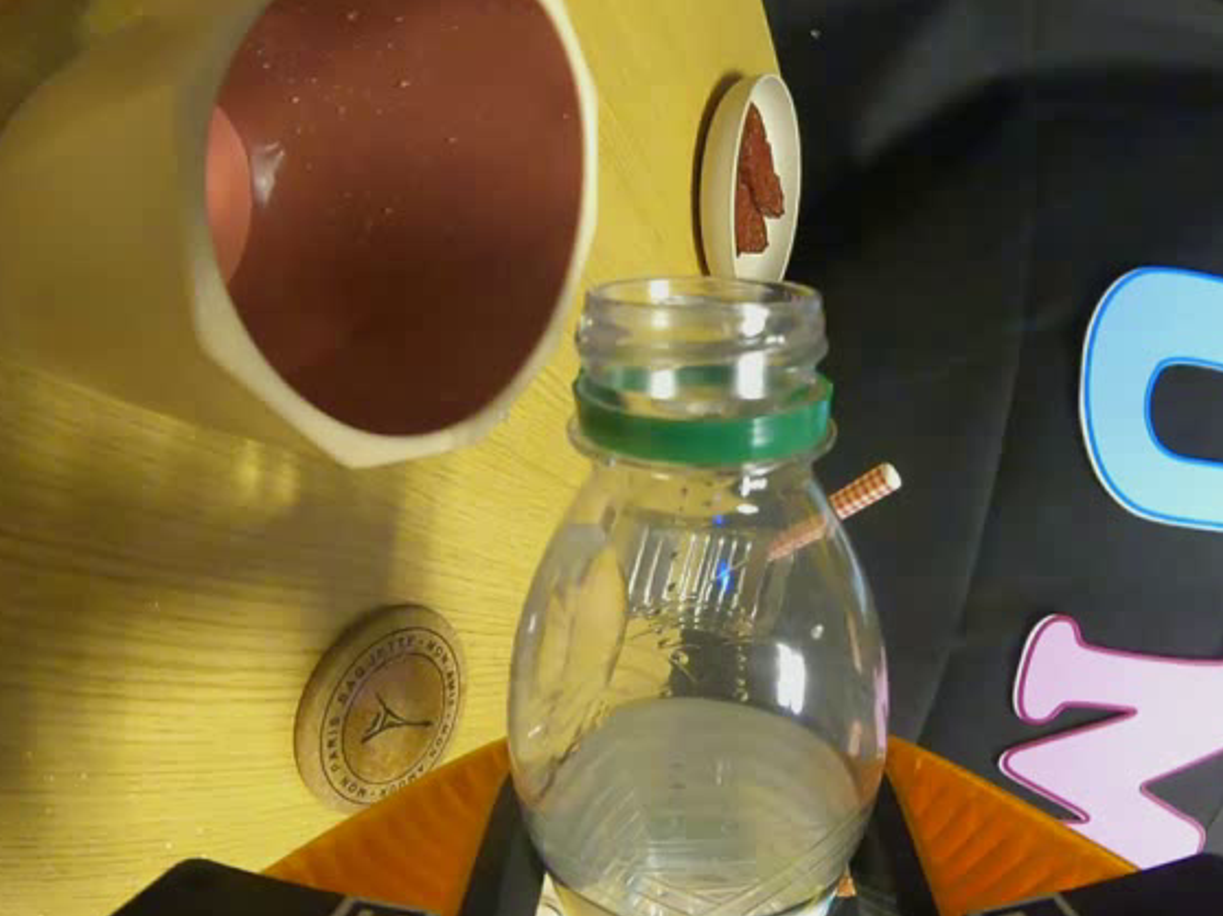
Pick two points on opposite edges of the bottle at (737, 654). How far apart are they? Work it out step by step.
Physical size ≈ 5.4 cm
Endpoints: (513, 654), (882, 654)
Size in pixels = 882 − 513 = 369 px
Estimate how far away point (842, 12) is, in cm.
72.2
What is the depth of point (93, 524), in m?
0.121
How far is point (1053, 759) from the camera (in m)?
0.531
